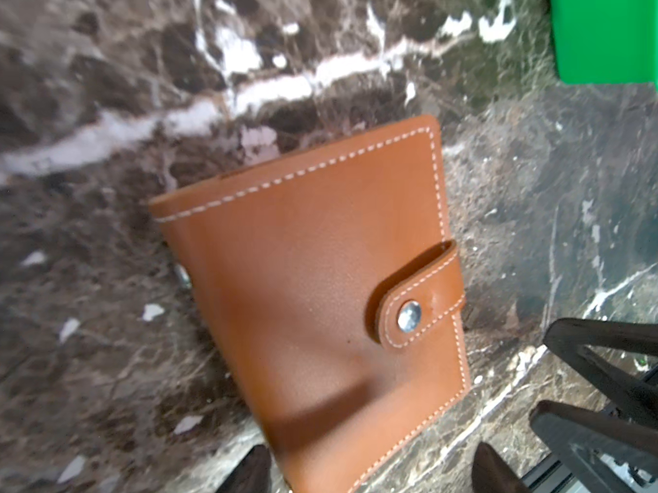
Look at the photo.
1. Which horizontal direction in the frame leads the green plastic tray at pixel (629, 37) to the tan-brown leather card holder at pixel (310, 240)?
left
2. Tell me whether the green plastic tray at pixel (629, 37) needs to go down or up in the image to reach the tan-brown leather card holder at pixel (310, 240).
down
